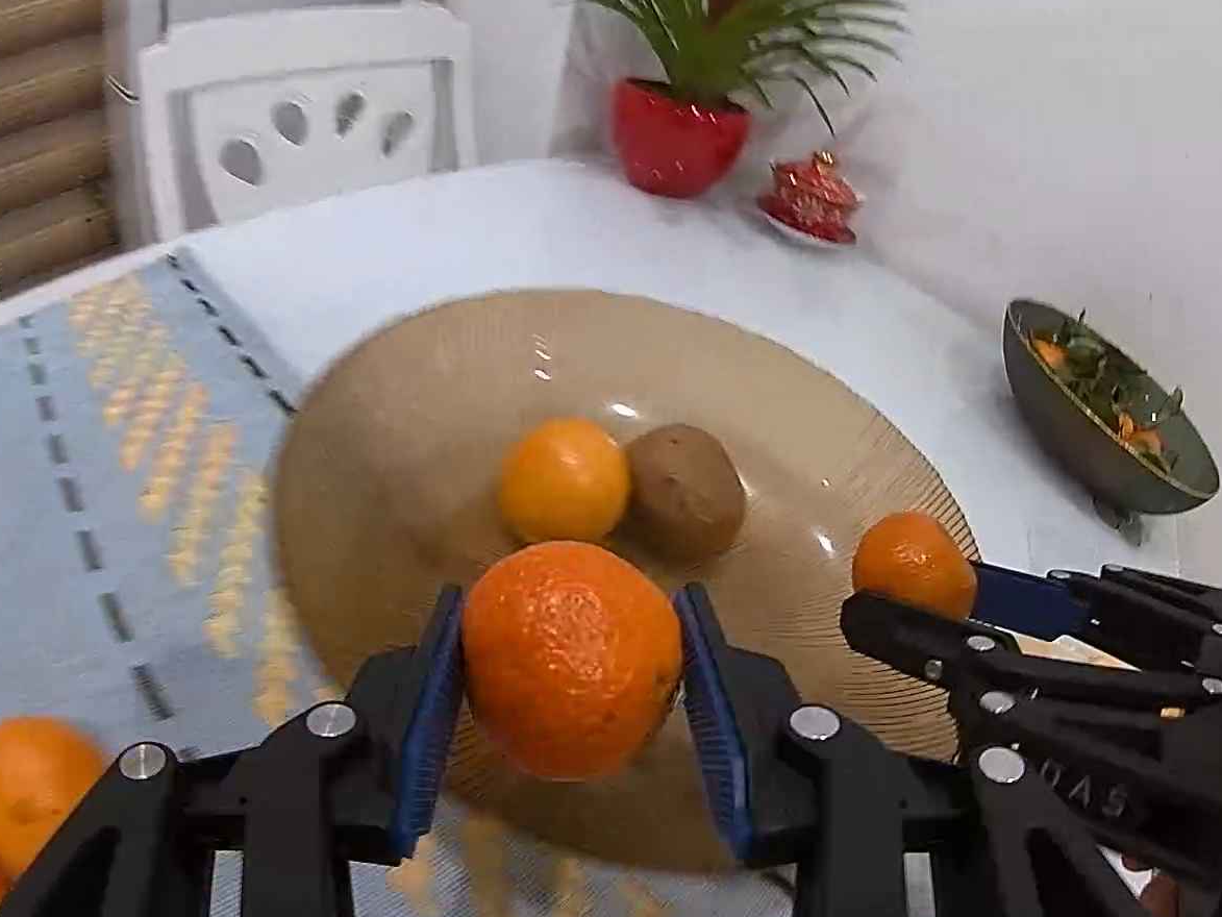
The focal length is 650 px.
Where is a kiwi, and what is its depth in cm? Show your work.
Pixel: (687, 501)
Opposite edges: (661, 426), (705, 557)
Span in pixels = √((705 − 661)² + (557 − 426)²) = 138 px
Actual span ≈ 6.0 cm
Distance = focal length × actual span ÷ span in pixels = 650 × 6.0 ÷ 138 = 28.3 cm
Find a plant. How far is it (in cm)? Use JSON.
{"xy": [733, 21], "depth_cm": 50.7}
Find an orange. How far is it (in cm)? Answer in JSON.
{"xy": [571, 642], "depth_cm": 9.2}
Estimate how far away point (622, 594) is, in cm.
10.0
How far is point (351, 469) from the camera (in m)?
0.23
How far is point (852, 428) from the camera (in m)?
0.29
